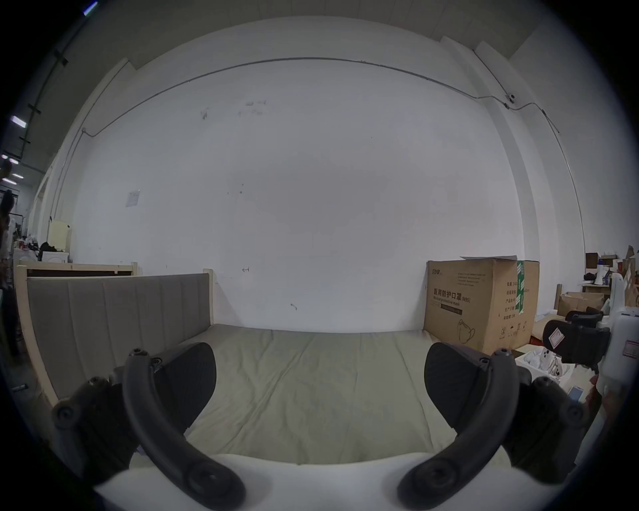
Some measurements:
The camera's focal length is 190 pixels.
**Question:** What is the distance between the camera and the spot at pixel (420, 109) (m)?
**Answer:** Roughly 1.28 m

**Question:** Is the spot at pixel (238, 110) more than 2 m from where the picture was taken? (Y/N)
**Answer:** N

**Question:** I'm wondering how far the spot at pixel (477, 208) is from the spot at pixel (195, 280). [m]
**Answer:** Roughly 2.19 m

**Question:** From this vantage point, how far off is the spot at pixel (480, 196) (m)?
**Answer:** Roughly 1.24 m

**Question:** Looking at this photo, what's the depth of the spot at pixel (236, 294) (m)?
**Answer:** Roughly 1.18 m

